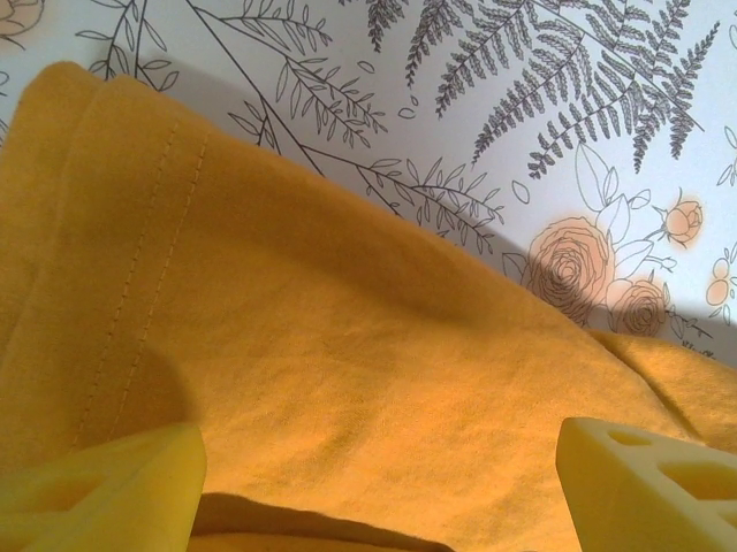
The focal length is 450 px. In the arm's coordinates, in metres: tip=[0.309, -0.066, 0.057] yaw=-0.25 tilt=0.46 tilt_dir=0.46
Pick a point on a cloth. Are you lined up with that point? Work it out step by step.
Cloth: pixel (346, 345)
Where the gripper would land: (348, 397)
Gap right in the image ~ -0.001 m
Gap up in the image ~ 0.014 m
Image right, in the arm's axes = (cos(yaw), sin(yaw)) = (cos(-0.25), sin(-0.25)) = (0.969, -0.247)
Image up, in the arm's axes = (-sin(yaw), cos(yaw)) = (0.247, 0.969)
Move = gap right * image right + gap up * image up = -0.001 * (0.969, -0.247) + 0.014 * (0.247, 0.969) = (0.002, 0.014) m
Target = tip + move = (0.309, -0.066) + (0.002, 0.014) = (0.311, -0.052) m
Distance to move = sqrt(0.002**2 + 0.014**2) = 0.014 m
Lined up (within 0.02 m)? 0.014 < 0.02, so yes
